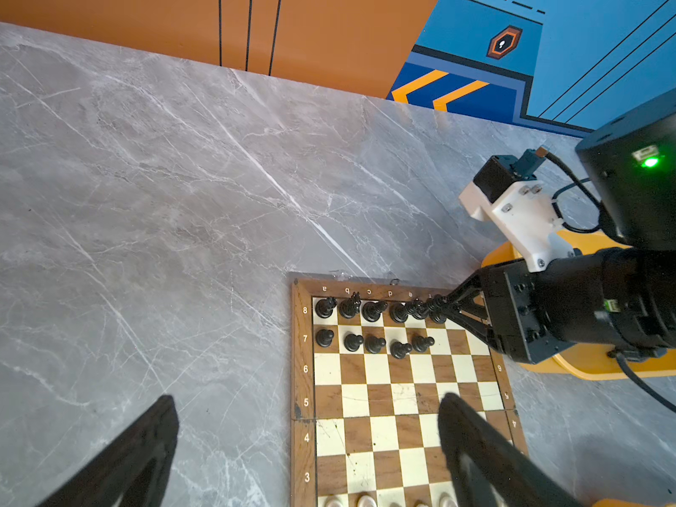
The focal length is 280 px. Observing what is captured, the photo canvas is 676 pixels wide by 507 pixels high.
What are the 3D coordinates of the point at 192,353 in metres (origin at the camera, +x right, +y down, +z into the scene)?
(-0.133, 0.084, 0.246)

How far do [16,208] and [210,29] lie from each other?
1.000 ft

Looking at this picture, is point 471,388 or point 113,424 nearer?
point 113,424

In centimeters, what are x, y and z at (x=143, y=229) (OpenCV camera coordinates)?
(-19.8, -2.3, 27.0)

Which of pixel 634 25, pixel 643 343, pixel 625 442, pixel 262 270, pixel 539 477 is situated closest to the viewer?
pixel 539 477

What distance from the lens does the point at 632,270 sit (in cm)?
18.4

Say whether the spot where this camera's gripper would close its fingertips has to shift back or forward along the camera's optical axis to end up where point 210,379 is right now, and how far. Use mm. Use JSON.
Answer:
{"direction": "forward", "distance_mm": 149}

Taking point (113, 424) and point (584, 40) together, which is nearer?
point (113, 424)

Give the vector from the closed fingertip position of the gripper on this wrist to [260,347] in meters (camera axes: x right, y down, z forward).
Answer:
(-0.066, 0.035, 0.174)

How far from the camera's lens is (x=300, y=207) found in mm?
344

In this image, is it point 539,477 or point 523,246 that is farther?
point 523,246

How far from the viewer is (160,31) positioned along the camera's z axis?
35.4 cm

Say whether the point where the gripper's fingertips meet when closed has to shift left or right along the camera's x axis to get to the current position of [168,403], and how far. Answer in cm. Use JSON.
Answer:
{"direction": "left", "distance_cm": 4.2}

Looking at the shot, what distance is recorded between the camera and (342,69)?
1.465 ft

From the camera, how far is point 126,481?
0.210 feet

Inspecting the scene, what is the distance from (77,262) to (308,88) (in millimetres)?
367

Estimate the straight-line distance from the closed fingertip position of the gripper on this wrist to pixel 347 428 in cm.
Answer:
18.7

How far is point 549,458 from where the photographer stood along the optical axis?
0.334 m

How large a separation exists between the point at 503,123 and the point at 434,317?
448 millimetres

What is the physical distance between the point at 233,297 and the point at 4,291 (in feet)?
0.611

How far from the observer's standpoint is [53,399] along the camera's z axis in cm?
20.0

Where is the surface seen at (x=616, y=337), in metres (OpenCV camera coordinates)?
(0.166, 0.047, 0.191)

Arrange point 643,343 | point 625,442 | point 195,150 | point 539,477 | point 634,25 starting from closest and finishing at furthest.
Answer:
point 539,477 < point 643,343 < point 195,150 < point 625,442 < point 634,25

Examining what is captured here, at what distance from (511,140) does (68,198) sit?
0.679 meters

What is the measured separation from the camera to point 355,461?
24.8cm

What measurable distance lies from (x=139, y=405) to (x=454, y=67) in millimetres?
588

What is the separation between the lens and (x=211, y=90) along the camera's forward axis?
366 mm
